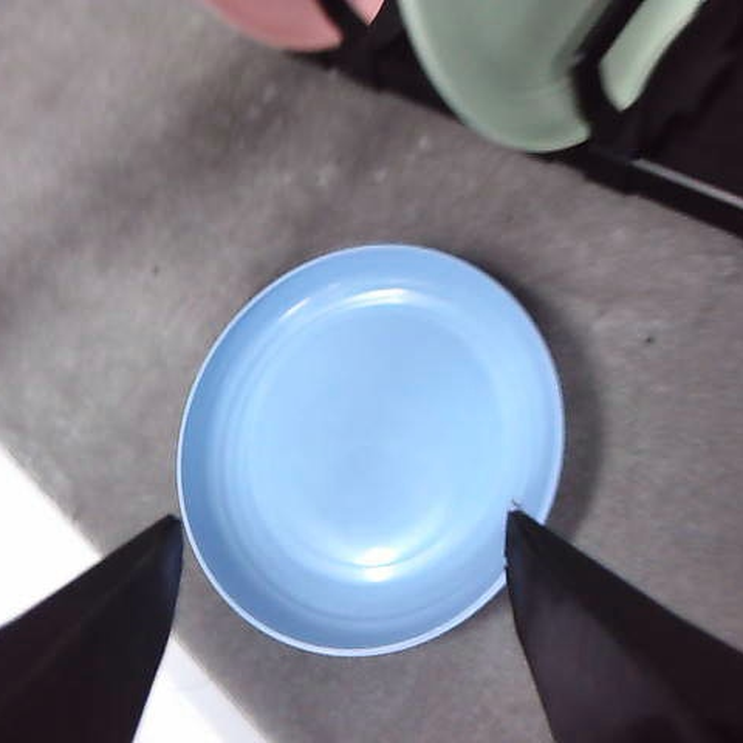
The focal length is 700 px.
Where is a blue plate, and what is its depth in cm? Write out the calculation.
Position in the image: (373, 441)
Opposite edges: (259, 629), (479, 270)
Span in the image = √((479 − 259)² + (629 − 270)²) = 421 px
True span ≈ 19.8 cm
Depth = focal length × true span / span in the image = 700 × 19.8 / 421 = 32.9 cm
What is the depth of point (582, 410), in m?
0.32
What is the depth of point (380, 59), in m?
0.40
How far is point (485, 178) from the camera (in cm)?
37.8
